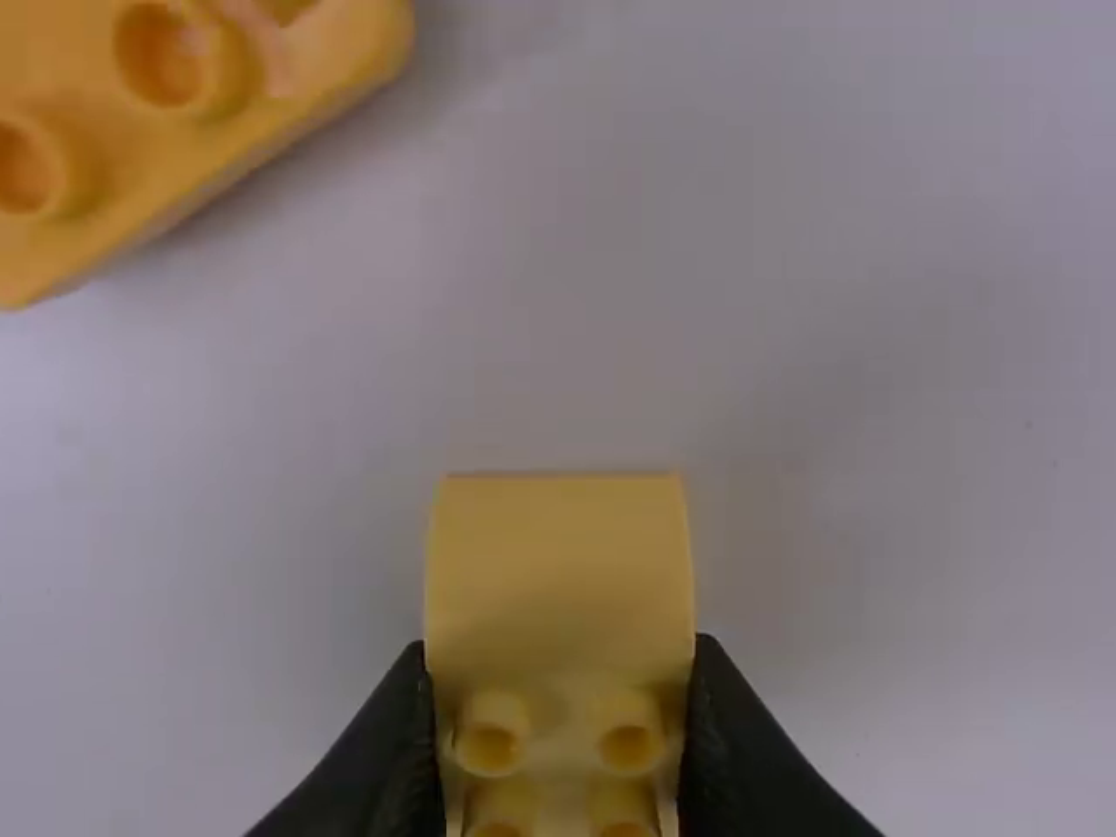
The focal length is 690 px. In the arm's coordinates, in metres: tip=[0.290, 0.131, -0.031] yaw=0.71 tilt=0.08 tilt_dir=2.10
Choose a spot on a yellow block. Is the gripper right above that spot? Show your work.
Yellow block: pixel (560, 576)
Spot straight below the gripper: (565, 677)
Gap right in the image ~ 0.000 m
Gap up in the image ~ 0.021 m
Image right, in the arm's axes = (cos(yaw), sin(yaw)) = (cos(0.71), sin(0.71)) = (0.758, 0.652)
Image up, in the arm's axes = (-sin(yaw), cos(yaw)) = (-0.652, 0.758)
Move = gap right * image right + gap up * image up = 0.000 * (0.758, 0.652) + 0.021 * (-0.652, 0.758) = (-0.014, 0.016) m
New position = tip + move = (0.290, 0.131) + (-0.014, 0.016) = (0.276, 0.147) m
Distance to move = sqrt((-0.014)**2 + 0.016**2) = 0.021 m
Lined up (within 0.02 m)? 0.021 >= 0.02, so no
